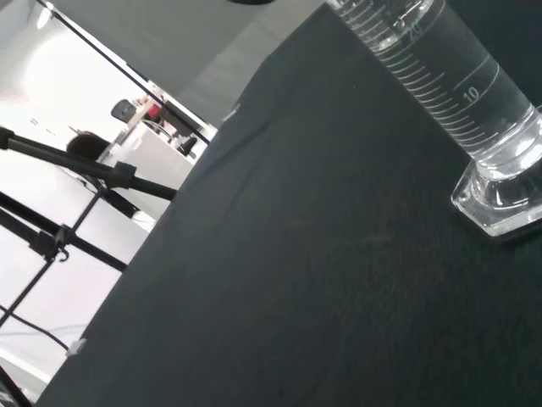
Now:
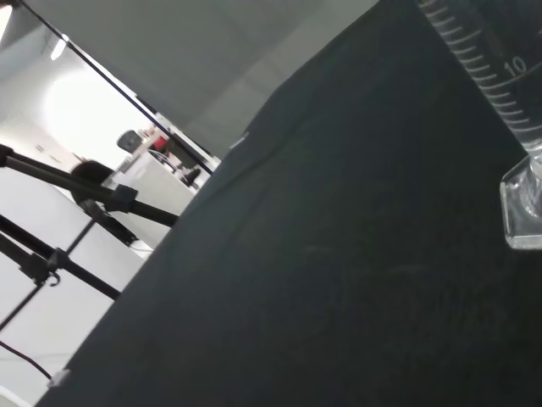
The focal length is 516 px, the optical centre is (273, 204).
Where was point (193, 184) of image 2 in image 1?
[190, 153]
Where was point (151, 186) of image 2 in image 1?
[148, 157]
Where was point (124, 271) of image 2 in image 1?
[128, 242]
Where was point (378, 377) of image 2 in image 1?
[347, 330]
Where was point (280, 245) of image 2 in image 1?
[269, 218]
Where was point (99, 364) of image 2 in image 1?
[113, 332]
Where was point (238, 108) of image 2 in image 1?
[230, 74]
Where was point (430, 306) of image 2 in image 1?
[389, 269]
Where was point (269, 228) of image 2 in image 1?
[260, 202]
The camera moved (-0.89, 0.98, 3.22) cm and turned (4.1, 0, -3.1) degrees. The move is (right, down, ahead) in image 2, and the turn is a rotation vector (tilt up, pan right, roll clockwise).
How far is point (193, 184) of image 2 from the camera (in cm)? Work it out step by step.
In image 1: (190, 153)
Lens distortion: small
Corrected for the turn = (190, 153) rotated by (-4.1, 0, 3.1) degrees = (192, 186)
Parallax in y = 186 - 184 = 2 px, too small to triangulate
Depth by eye: about 359.5 cm
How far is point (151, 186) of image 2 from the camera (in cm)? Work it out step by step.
In image 1: (148, 157)
Lens distortion: small
Corrected for the turn = (148, 157) rotated by (-4.1, 0, 3.1) degrees = (150, 187)
Parallax in x = 150 - 151 = -1 px, too small to triangulate
Depth by eye: about 270.3 cm
